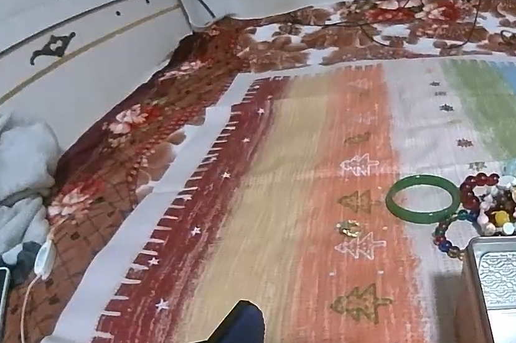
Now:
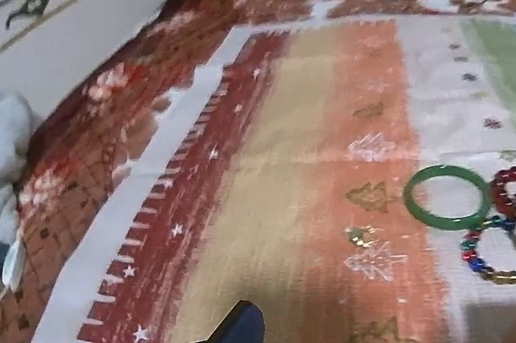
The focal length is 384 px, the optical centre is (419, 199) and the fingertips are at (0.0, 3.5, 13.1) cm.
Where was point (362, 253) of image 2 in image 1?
[349, 241]
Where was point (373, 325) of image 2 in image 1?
[356, 289]
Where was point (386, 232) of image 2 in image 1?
[369, 226]
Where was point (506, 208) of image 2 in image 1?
[472, 204]
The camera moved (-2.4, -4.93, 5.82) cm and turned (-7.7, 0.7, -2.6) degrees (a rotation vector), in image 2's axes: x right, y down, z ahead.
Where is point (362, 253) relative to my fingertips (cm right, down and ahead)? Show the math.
Same point in image 1: (349, 241)
Lens distortion: small
Corrected for the turn = (349, 241) rotated by (7.7, -0.7, 2.6) degrees = (344, 186)
Parallax in y = 186 - 253 = -67 px
Pixels from centre = 186 - 199 = -13 px
Depth = (focal length × move down - pixels from centre × move ahead) / parallax = (384 × (-4.93) - (-13) × 5.82) / (-67) = (-1893.12 - (-75.66)) / (-67) = -1817.46 / (-67) = 27.1 cm
Right of the camera = (x - centre x) × depth / focal length = (362 - 419) × 27.1 / 384 = -4.0 cm
Down from the camera = (y - centre y) × depth / focal length = (253 - 199) × 27.1 / 384 = 3.8 cm
From the fingertips = (right, down, depth) - fingertips = (-4.0, 3.8, 27.1) - (0.0, 3.5, 13.1) = (-4.0, 0.3, 14.0) cm
If I closed now, would that point be between the fingertips? no
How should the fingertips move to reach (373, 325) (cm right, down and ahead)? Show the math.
Same point in image 1: (356, 289)
Lens distortion: small
Corrected for the turn = (356, 289) rotated by (7.7, -0.7, 2.6) degrees = (350, 233)
Parallax in y = 233 - 325 = -92 px
Pixels from centre = 233 - 199 = 34 px
Depth = (focal length × move down - pixels from centre × move ahead) / parallax = (384 × (-4.93) - 34 × 5.82) / (-92) = (-1893.12 - 197.88) / (-92) = -2091 / (-92) = 22.7 cm
Right of the camera ≈ -2.8 cm
Down from the camera ≈ 7.8 cm
From the fingertips = (right, down, depth) - fingertips = (-2.8, 7.8, 22.7) - (0.0, 3.5, 13.1) = (-2.8, 4.3, 9.6) cm
If I closed now, would that point be between the fingertips? no
